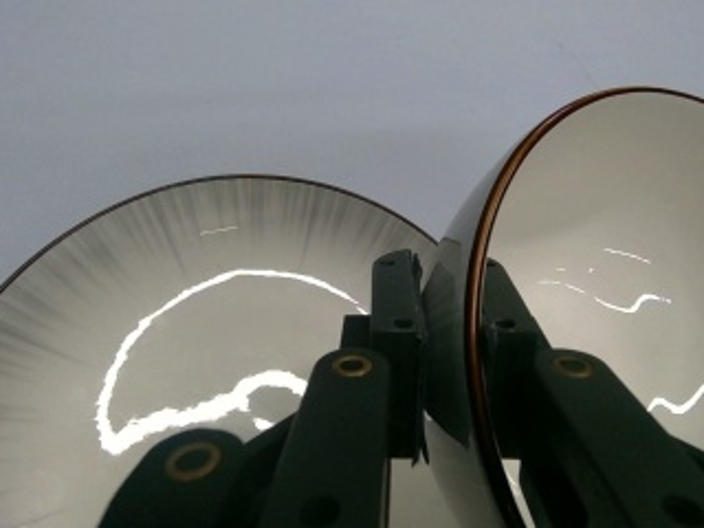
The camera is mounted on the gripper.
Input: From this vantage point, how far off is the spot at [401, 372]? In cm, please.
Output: The spot at [401, 372] sits about 7.6cm away.
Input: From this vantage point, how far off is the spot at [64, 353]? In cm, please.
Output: The spot at [64, 353] sits about 16.2cm away.
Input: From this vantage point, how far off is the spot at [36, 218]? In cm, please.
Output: The spot at [36, 218] sits about 19.2cm away.
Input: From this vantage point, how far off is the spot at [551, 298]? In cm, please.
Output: The spot at [551, 298] sits about 13.6cm away.
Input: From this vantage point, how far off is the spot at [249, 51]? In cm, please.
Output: The spot at [249, 51] sits about 25.0cm away.
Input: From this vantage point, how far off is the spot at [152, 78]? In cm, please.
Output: The spot at [152, 78] sits about 23.1cm away.
